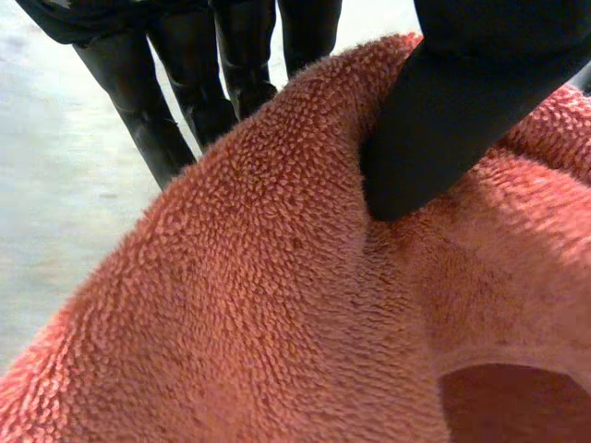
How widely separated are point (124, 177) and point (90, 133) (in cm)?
9.0

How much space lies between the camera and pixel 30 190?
0.541m

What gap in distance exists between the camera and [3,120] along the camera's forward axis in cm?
54.5

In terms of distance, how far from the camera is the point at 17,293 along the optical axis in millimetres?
511

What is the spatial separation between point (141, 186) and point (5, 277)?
227mm

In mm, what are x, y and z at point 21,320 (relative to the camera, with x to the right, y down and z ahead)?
(-387, 136, 506)

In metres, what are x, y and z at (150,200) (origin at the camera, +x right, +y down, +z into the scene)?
(-0.241, -0.040, 0.600)

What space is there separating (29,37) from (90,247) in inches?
14.08

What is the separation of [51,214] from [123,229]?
10.3 cm

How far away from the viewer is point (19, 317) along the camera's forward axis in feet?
1.662

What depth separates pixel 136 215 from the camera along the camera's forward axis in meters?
0.588

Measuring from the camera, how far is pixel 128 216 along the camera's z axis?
0.585 m

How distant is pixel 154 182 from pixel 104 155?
88 millimetres

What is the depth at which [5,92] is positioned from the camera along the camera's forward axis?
21.75 inches

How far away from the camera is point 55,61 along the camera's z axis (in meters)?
0.588

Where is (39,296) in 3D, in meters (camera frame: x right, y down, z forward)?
(-0.372, 0.105, 0.520)

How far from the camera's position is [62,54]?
59.3cm
